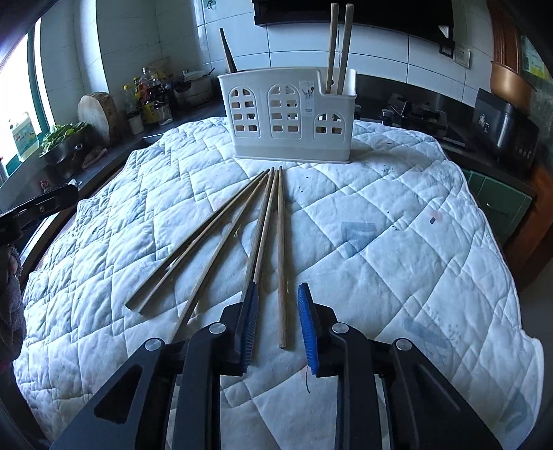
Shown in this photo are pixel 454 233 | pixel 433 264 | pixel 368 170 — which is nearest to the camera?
pixel 433 264

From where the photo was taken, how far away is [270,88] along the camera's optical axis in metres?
0.233

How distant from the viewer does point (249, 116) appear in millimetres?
279

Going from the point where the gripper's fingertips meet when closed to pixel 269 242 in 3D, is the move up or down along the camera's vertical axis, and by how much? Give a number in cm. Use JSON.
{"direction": "up", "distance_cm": 3.0}

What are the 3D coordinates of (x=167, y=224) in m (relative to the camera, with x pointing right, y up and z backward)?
(-0.131, 0.014, -0.234)

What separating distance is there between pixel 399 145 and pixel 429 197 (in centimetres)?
16.7

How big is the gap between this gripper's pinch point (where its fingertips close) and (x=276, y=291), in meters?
0.039

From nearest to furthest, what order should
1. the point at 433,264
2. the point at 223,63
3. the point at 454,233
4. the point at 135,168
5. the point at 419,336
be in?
the point at 419,336 → the point at 433,264 → the point at 454,233 → the point at 135,168 → the point at 223,63

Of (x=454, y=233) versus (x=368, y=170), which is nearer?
(x=454, y=233)

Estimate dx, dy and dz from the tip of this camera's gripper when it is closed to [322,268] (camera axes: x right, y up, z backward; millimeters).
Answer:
(39, 8, -50)

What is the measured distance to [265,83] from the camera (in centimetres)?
22.8

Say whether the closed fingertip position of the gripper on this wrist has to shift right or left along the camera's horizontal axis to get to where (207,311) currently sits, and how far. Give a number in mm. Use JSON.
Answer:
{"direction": "left", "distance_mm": 56}

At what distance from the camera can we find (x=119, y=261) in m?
0.199

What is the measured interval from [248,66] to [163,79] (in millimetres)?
471

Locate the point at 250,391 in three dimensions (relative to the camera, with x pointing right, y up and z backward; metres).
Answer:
(-0.017, -0.104, -0.115)

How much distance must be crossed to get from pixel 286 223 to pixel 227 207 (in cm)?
7.0

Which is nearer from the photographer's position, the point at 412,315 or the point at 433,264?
the point at 412,315

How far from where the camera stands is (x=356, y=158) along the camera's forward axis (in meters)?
0.308

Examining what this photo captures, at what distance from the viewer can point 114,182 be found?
35.0 centimetres

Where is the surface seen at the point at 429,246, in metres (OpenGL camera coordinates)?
(0.159, -0.012, -0.179)

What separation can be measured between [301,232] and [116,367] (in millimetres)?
220

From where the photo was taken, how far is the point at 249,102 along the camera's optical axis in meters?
0.259

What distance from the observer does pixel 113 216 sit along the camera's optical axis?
0.266 metres

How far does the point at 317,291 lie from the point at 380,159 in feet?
0.852

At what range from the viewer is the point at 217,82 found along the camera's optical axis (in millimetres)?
883

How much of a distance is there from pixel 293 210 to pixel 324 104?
0.151 meters

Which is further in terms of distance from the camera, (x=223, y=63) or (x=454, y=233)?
(x=223, y=63)
